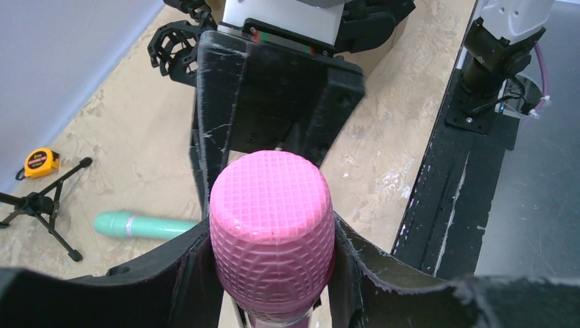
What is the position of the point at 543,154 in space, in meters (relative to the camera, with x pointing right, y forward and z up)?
(0.398, 0.465, 0.019)

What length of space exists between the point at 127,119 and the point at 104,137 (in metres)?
0.058

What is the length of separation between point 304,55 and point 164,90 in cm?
57.2

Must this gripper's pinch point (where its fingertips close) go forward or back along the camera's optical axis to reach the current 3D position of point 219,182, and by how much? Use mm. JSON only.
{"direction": "back", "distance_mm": 51}

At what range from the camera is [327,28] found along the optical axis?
153mm

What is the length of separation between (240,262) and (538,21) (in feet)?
1.558

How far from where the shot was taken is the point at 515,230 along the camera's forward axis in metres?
0.426

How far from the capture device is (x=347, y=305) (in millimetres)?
84

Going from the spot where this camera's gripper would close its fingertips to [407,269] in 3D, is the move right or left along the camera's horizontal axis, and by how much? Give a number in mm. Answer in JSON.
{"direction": "right", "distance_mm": 38}

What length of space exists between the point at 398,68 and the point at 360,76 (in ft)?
1.548

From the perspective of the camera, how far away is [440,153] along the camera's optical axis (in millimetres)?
493

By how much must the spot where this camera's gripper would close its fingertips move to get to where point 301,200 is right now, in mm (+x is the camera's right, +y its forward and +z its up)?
(10, -57, 14)

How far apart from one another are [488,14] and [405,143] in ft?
0.705

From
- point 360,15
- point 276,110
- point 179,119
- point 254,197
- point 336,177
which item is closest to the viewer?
point 254,197

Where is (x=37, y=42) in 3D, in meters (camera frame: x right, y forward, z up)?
(-0.496, 0.560, 0.239)

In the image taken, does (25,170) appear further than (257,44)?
Yes

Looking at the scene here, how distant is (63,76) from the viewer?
62.1 centimetres

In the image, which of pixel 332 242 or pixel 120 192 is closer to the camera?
pixel 332 242

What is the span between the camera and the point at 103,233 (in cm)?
48.5

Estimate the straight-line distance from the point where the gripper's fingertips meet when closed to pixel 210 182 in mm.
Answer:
44

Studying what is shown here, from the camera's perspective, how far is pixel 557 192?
44.0cm

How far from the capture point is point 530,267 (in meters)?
0.406

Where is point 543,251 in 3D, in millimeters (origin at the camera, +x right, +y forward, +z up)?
(353, 412, -120)

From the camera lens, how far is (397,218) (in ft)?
1.524

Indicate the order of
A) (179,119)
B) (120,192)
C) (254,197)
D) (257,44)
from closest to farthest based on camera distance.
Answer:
(254,197), (257,44), (120,192), (179,119)

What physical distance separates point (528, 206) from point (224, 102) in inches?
19.34

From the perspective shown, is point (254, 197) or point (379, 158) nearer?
point (254, 197)
